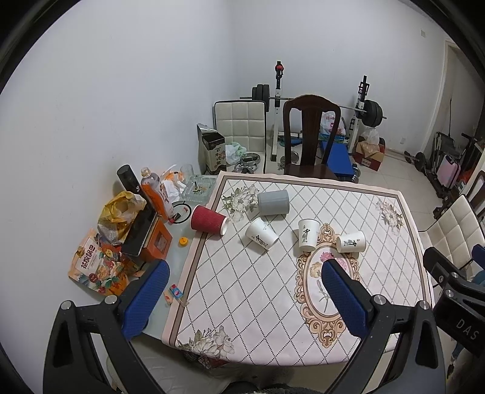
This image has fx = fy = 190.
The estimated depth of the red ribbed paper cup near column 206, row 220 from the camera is 59.4 cm.
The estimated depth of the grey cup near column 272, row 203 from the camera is 62.0 cm.
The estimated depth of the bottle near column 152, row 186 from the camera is 56.0 cm.
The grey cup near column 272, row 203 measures 10.5 cm across.
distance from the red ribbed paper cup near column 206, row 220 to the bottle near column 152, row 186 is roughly 21.4 cm
